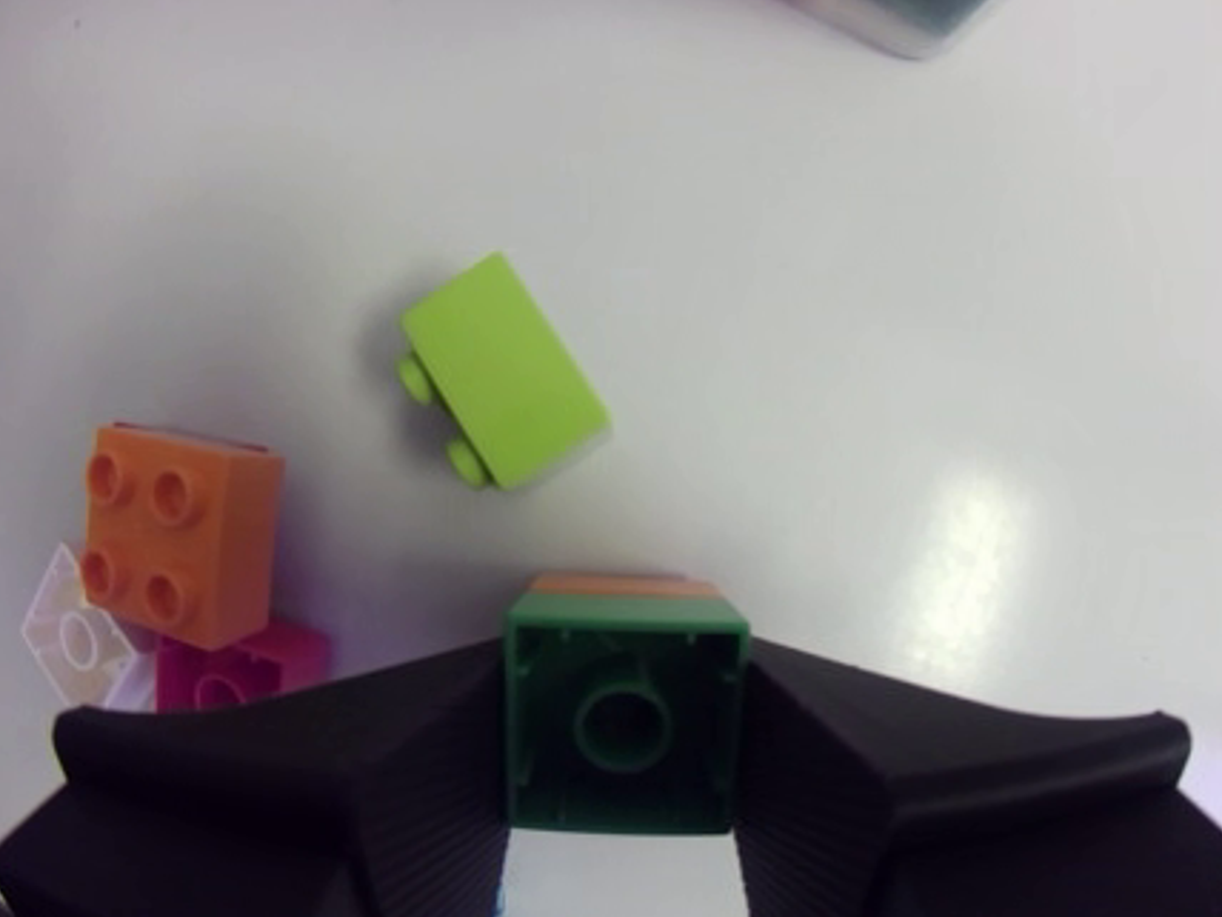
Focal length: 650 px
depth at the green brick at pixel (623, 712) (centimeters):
9
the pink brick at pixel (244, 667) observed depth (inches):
4
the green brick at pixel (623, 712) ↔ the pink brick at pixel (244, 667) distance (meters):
0.07
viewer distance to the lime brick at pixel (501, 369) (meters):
0.09
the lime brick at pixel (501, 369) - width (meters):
0.02
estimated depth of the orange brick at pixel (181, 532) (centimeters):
8
